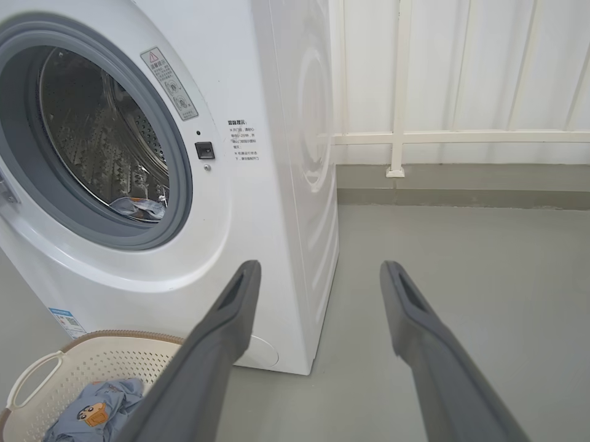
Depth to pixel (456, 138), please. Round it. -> 100cm from the camera.
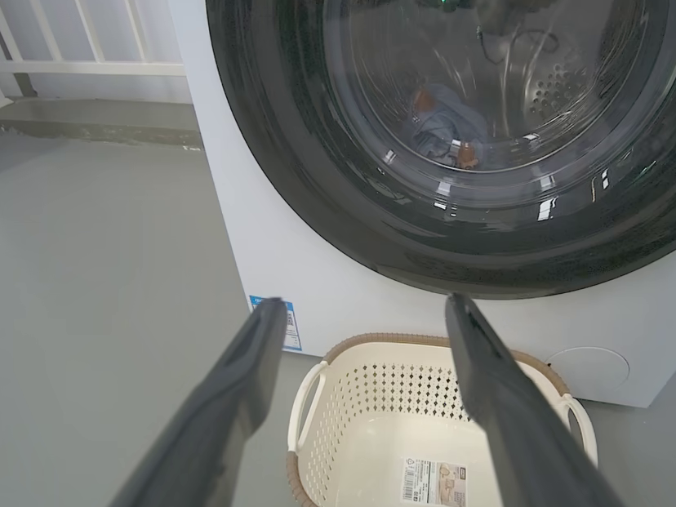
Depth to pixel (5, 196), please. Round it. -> 115cm from the camera.
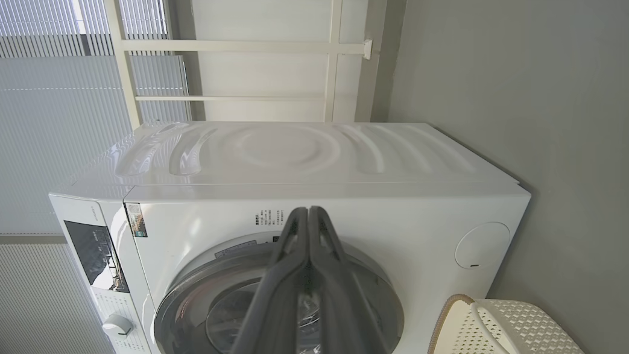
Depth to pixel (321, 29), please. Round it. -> 109cm from the camera.
